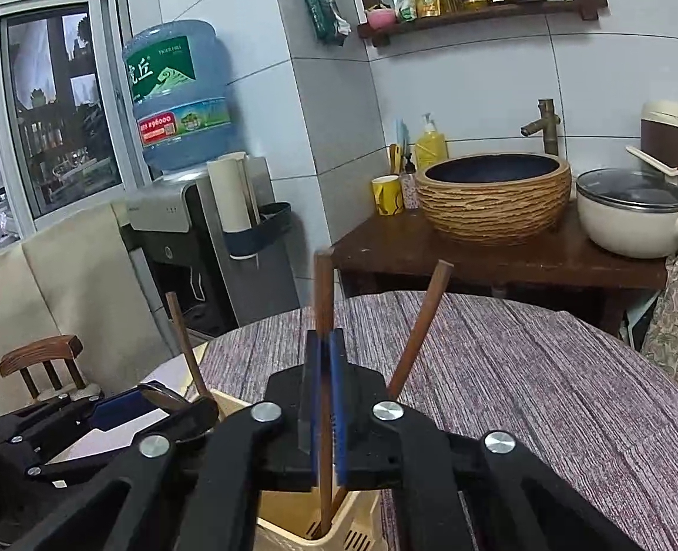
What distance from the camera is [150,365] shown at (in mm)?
1009

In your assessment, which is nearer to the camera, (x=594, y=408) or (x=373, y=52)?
(x=594, y=408)

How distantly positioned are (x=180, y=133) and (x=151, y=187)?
0.18 m

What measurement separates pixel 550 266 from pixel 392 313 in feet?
1.04

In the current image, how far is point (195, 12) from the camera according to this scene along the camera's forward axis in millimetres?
792

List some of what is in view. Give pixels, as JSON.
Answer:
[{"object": "brown chopstick", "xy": [322, 291]}]

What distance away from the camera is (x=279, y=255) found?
3.295ft

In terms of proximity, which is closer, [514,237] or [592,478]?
[592,478]

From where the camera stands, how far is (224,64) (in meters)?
0.81

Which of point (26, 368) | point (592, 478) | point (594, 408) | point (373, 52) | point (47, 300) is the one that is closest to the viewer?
point (592, 478)

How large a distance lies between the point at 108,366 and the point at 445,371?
3.077ft

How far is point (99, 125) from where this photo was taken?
33.53 inches

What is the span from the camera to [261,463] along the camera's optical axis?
6.8cm

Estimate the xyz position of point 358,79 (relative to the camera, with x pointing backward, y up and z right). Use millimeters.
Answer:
(-977, 587, 63)

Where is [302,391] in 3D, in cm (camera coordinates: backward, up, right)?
(-8.8, -3.0, -0.9)

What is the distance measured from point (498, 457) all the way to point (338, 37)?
3.244ft

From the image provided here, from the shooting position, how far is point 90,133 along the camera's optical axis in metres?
0.83

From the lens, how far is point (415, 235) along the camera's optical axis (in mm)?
869
